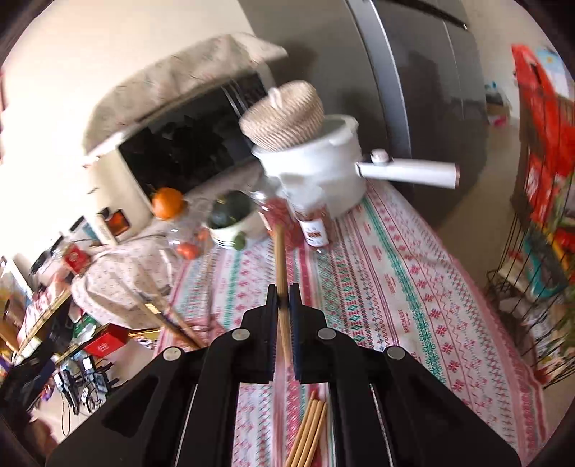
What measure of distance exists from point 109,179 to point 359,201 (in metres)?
0.732

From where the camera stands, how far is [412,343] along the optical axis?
234mm

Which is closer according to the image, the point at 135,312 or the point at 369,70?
the point at 369,70

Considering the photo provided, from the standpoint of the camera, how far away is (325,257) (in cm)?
41.3

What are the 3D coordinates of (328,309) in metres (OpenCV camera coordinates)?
(0.070, 0.114, 0.330)

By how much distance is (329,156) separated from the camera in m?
0.384

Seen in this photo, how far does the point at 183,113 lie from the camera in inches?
18.89

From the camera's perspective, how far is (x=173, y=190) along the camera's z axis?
0.486 metres

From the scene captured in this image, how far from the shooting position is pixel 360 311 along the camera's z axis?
0.999 feet

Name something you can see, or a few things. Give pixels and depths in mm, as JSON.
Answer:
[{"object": "desk", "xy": [395, 287], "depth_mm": 311}]

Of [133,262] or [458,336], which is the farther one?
[133,262]

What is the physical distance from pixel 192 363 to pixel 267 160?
1.362ft

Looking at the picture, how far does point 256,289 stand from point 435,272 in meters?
0.323

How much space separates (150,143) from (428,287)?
69.7 cm

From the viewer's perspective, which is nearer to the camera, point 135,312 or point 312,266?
point 312,266

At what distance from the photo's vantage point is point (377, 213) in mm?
450

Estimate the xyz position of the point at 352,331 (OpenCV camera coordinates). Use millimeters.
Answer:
(96, 132, 282)

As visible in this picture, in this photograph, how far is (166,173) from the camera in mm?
539
